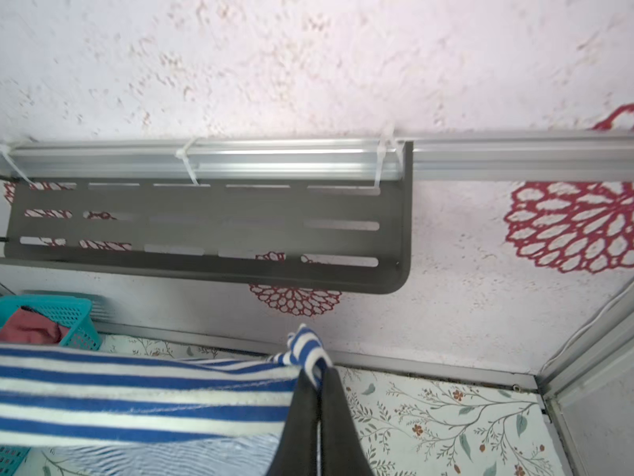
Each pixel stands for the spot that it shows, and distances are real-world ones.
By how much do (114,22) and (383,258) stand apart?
315 mm

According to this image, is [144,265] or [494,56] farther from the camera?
[144,265]

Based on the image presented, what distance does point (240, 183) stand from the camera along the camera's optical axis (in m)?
0.296

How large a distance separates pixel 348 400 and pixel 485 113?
462mm

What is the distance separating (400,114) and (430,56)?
4.7cm

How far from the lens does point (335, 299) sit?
0.467 meters

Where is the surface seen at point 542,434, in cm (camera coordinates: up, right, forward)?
(-29.0, 35.5, 42.0)

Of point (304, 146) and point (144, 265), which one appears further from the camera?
point (144, 265)

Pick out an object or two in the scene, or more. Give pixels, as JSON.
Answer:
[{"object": "striped cloth", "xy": [107, 392]}]

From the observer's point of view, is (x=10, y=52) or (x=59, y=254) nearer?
(x=10, y=52)

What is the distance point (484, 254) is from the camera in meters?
0.338

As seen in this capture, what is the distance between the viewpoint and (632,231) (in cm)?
28.2

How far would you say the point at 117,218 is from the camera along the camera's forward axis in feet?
1.036

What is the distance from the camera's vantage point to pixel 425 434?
437mm

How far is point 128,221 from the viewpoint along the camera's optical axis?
313 mm

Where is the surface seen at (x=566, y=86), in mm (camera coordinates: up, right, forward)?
(115, 202, 209)

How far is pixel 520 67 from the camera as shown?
0.206 meters

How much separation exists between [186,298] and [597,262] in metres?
0.655
